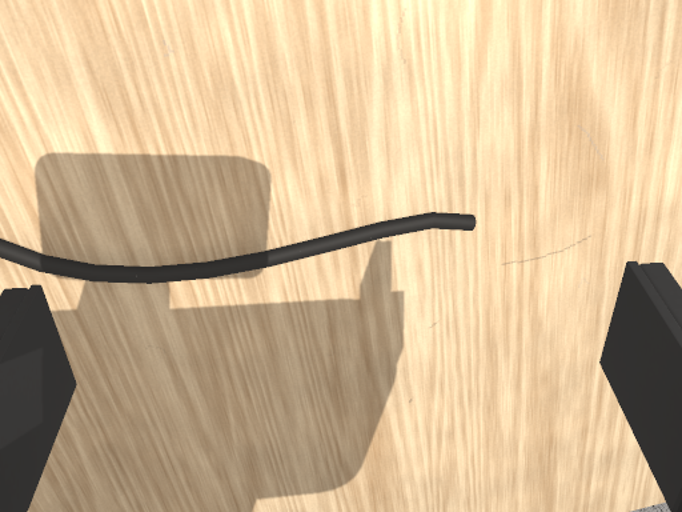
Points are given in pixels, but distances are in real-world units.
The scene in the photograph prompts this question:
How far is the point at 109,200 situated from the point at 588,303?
0.586 ft

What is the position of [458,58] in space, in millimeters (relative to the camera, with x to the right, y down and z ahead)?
(35, -58, 200)

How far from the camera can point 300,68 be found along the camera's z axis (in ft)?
0.632

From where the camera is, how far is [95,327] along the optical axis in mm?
226

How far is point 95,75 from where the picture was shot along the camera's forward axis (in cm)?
18.3

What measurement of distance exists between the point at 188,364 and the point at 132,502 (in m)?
0.075

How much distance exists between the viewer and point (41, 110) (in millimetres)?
185

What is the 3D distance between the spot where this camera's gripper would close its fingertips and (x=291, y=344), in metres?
0.152

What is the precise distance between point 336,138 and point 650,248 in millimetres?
131

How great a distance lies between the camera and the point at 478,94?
0.679 ft

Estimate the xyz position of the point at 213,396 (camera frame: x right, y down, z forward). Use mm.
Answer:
(-47, 52, 252)

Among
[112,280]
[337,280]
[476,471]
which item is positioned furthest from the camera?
[476,471]

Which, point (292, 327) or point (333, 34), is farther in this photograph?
point (292, 327)

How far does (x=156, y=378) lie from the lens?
0.795 ft

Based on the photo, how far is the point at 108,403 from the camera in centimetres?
24.5

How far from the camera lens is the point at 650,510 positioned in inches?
81.87

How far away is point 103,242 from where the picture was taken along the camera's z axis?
8.27 inches

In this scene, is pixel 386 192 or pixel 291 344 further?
pixel 291 344

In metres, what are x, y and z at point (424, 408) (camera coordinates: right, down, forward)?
(0.034, 0.062, 0.277)

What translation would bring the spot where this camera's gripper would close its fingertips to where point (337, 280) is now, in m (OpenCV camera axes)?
(-0.001, -0.001, 0.138)

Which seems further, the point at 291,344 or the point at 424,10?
the point at 291,344

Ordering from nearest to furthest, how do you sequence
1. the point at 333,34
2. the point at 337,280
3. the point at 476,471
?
1. the point at 333,34
2. the point at 337,280
3. the point at 476,471

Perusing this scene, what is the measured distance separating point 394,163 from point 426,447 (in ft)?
0.445

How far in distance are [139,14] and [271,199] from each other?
0.065 meters

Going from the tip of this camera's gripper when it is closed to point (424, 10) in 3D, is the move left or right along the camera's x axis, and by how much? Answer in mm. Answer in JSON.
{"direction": "right", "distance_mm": 24}

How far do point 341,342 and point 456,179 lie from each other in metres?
0.073

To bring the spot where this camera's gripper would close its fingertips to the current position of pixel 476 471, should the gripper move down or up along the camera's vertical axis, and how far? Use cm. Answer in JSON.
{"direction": "down", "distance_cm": 8.7}
